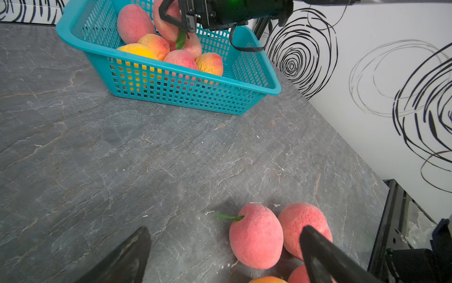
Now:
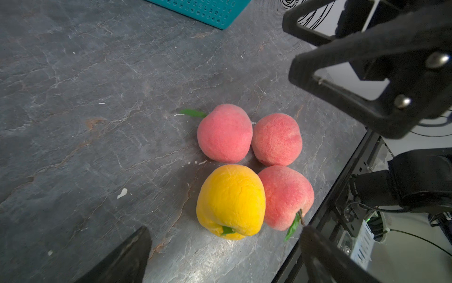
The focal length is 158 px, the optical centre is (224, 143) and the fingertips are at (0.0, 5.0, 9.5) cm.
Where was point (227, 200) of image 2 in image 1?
out of view
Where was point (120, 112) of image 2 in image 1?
[160, 222]
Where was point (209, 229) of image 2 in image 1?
out of view
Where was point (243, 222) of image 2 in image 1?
out of view
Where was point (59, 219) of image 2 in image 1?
out of view
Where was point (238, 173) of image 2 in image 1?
out of view
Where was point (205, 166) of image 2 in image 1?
[237, 268]
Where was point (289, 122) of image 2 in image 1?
[316, 217]
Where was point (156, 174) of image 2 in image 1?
out of view
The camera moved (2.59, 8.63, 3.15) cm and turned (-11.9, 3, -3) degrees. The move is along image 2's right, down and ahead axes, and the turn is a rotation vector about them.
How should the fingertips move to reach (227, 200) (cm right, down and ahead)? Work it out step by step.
In image 1: out of view, so can't triangulate
Depth by eye ≈ 14.5 cm
Right of the camera ≈ 0.3 cm
Down from the camera ≈ 4.9 cm
From the fingertips = (right, down, depth) - fingertips = (0.3, 4.9, 14.5) - (0.0, 5.0, 9.5) = (0.3, -0.1, 5.0) cm
If I closed now, would that point be between the fingertips? no
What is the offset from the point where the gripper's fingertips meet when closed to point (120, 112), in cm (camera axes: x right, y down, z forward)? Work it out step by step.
In image 1: (160, 222)
Lens distortion: small, but non-square pixels can throw off triangulation
Depth by eye ≈ 19.8 cm
Right of the camera ≈ -13.1 cm
Down from the camera ≈ -3.6 cm
From the fingertips = (right, down, depth) - fingertips = (-13.1, -3.6, 19.8) - (0.0, 5.0, 9.5) = (-13.1, -8.6, 10.3) cm
If I closed now, would that point be between the fingertips? no
